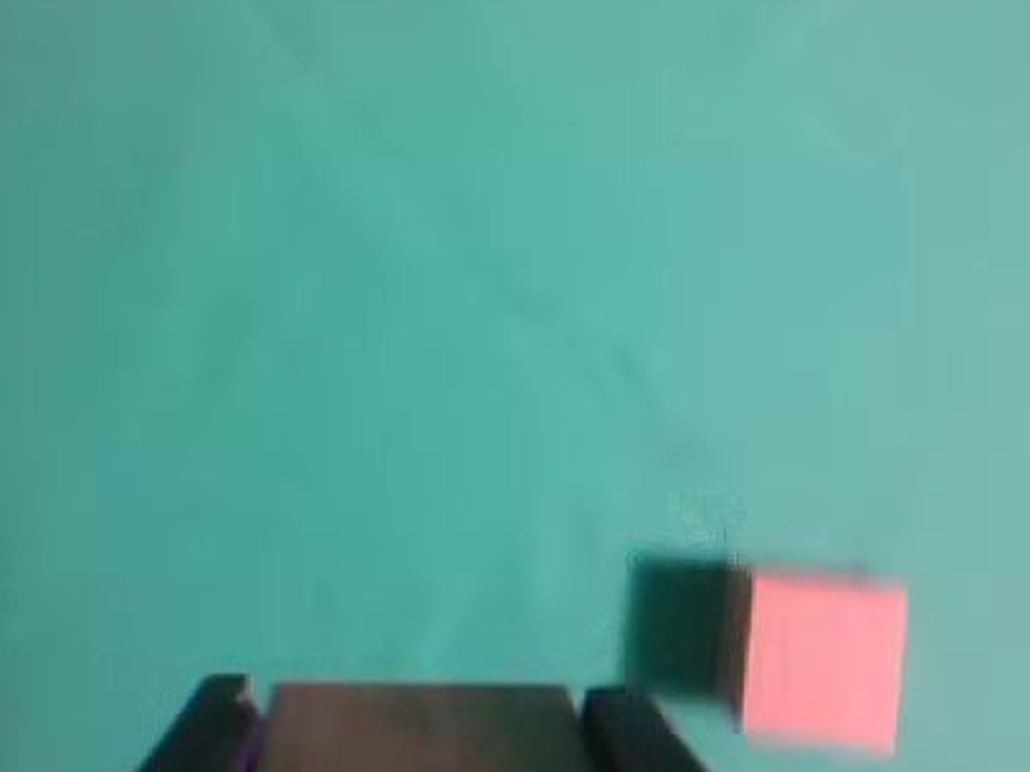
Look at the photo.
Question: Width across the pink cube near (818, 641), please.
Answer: 3 cm

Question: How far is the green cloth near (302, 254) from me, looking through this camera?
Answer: 28 cm

